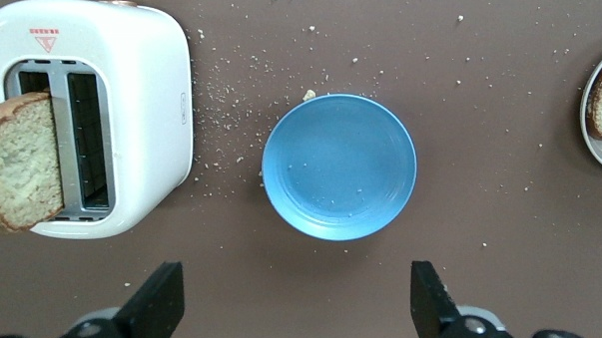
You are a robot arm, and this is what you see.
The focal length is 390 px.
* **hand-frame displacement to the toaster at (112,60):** 16.9 cm left, then 10.2 cm up, then 17.2 cm forward
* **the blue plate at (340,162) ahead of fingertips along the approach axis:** 34.8 cm
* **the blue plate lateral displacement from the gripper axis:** 3.4 cm right
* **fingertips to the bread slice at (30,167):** 23.6 cm left, then 1.2 cm up, then 16.0 cm forward
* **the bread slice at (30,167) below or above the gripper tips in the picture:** above
